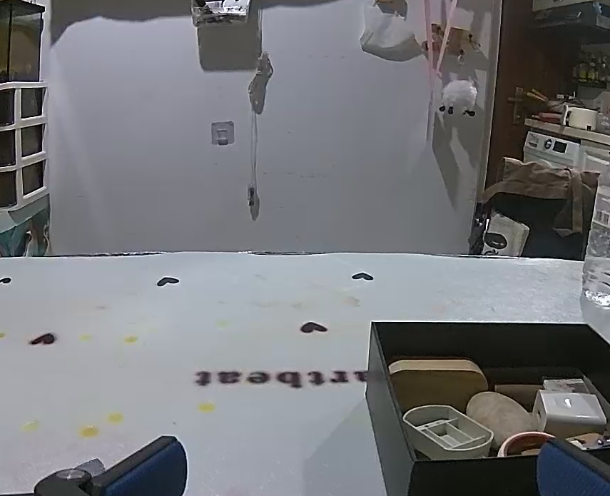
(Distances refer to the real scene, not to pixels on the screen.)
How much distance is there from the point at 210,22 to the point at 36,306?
33.71 inches

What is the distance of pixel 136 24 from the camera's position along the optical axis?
1.188 m

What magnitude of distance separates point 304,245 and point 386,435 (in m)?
1.047

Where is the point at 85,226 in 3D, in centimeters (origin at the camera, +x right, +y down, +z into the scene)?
(-57.5, -6.8, 131.8)

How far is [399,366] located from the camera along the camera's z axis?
0.399 meters

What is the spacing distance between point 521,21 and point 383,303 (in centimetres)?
327.6

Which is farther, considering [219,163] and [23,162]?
[219,163]

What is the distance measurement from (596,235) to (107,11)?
1175 mm

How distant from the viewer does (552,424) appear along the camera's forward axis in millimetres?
345

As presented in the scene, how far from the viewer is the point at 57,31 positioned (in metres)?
1.173

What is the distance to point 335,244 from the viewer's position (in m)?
1.372

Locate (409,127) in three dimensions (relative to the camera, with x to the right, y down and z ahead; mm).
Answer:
(255, -305, 1297)

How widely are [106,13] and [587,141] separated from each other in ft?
7.742

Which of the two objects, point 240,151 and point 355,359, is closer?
point 355,359

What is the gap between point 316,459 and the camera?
35.0 centimetres

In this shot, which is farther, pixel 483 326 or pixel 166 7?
pixel 166 7

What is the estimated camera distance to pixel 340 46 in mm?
1231

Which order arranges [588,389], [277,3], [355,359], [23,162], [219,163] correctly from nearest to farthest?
[588,389], [355,359], [23,162], [277,3], [219,163]

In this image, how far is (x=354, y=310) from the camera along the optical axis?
600 millimetres

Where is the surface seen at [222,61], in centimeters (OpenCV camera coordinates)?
(-20.5, -45.4, 123.1)

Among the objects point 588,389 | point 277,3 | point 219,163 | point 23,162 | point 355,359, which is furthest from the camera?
point 219,163

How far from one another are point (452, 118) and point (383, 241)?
1.200ft

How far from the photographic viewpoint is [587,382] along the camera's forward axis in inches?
15.74
